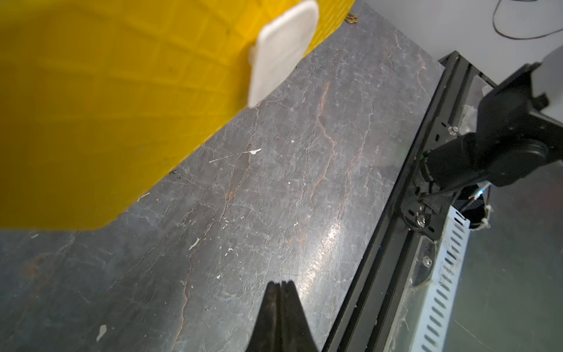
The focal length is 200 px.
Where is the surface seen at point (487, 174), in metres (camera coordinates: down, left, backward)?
(-0.004, -0.245, -0.232)

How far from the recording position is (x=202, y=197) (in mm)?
230

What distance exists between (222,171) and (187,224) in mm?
70

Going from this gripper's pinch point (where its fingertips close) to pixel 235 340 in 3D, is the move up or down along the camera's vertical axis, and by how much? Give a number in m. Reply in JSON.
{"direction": "down", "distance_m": 0.102}

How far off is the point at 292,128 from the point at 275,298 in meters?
0.236

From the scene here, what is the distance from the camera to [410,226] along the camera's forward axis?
277 mm

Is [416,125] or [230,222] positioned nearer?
[230,222]

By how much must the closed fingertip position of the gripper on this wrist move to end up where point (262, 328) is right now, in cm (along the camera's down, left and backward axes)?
(-0.5, 0.6, 3.1)

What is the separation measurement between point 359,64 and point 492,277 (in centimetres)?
37.7

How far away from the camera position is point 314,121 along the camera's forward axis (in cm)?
29.8

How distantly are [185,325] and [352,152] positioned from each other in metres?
0.285

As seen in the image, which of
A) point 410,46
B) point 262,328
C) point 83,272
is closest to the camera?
point 262,328

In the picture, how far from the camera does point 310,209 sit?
0.838ft

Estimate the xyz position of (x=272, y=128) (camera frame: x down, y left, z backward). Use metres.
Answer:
(-0.065, 0.010, -0.278)

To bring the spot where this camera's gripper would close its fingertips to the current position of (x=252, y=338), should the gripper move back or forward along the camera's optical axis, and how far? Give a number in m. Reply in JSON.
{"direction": "back", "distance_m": 0.034}

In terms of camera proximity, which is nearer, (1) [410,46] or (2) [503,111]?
(2) [503,111]

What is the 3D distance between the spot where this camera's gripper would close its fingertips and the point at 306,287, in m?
0.152

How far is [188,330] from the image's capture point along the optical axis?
0.192 metres

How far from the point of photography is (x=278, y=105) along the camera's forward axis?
29.1 centimetres

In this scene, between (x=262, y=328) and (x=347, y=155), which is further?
(x=347, y=155)

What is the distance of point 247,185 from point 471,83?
0.506m

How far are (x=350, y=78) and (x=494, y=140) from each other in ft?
0.692

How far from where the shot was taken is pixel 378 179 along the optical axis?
0.967ft

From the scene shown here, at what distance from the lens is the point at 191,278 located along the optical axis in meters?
0.204

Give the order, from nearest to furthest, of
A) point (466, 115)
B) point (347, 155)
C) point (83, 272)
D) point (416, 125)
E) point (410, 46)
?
point (83, 272) < point (347, 155) < point (416, 125) < point (466, 115) < point (410, 46)

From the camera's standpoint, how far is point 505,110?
7.77 inches

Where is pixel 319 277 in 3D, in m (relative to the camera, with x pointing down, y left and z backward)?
(0.110, -0.047, -0.234)
